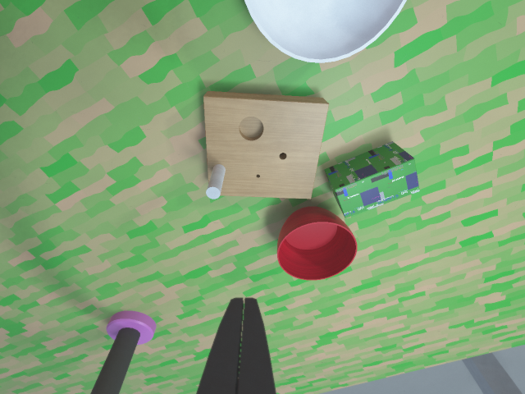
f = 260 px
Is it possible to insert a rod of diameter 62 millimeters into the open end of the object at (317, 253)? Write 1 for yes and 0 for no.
1
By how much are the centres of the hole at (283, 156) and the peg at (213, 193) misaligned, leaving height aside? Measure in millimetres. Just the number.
78
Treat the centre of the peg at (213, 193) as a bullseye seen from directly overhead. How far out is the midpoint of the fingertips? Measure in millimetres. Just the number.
49
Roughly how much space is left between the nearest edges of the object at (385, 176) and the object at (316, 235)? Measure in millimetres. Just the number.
10
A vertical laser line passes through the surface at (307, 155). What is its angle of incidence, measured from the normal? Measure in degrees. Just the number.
0
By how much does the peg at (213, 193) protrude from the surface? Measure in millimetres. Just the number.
54
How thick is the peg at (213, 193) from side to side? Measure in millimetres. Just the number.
15
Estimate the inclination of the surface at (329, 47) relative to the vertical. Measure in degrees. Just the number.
37
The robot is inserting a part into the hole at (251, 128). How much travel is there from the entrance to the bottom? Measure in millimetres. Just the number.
11
